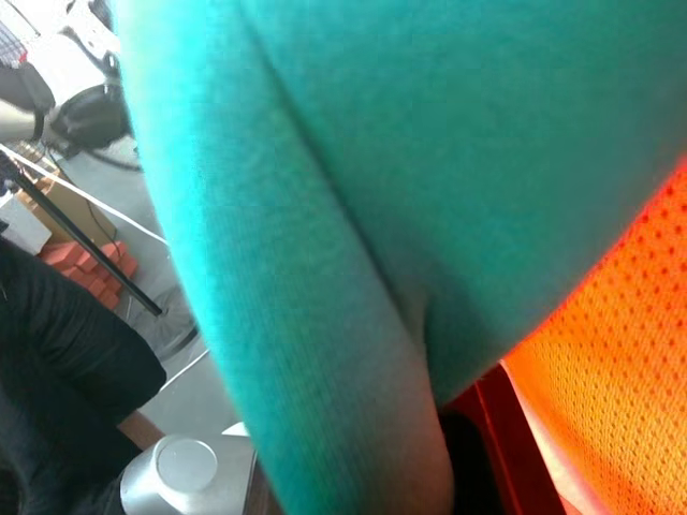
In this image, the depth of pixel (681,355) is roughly 13 centimetres.
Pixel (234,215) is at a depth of 5 centimetres.
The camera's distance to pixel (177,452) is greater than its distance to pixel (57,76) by 6 centimetres.
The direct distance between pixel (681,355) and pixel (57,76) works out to 39 centimetres.
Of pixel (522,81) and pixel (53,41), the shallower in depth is pixel (522,81).
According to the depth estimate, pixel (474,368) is 6 centimetres from the camera.
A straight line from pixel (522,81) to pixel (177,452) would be 40 centimetres long.
